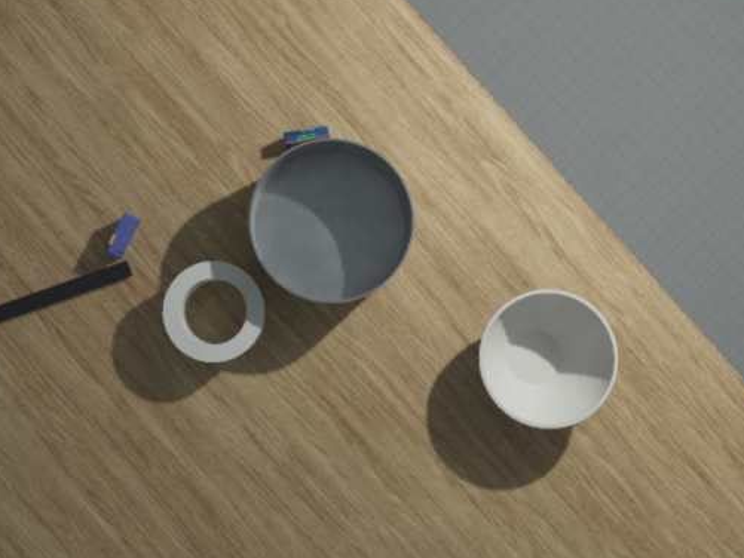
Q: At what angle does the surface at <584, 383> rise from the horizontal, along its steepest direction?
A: around 54°
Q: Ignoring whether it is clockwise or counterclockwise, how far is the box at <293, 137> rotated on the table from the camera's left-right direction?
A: around 9°
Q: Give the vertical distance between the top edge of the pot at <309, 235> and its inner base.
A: around 76 millimeters
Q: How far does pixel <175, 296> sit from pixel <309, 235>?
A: around 174 millimeters
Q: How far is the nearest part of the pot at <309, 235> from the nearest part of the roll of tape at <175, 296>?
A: around 18 millimeters
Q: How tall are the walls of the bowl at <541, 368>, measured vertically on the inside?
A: around 63 millimeters
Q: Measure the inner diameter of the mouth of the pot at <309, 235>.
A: around 179 millimeters
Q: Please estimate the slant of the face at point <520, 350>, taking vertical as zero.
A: around 90°
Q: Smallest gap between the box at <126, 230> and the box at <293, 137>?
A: around 194 millimeters
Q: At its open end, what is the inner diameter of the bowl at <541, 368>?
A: around 148 millimeters
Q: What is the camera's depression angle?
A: around 84°
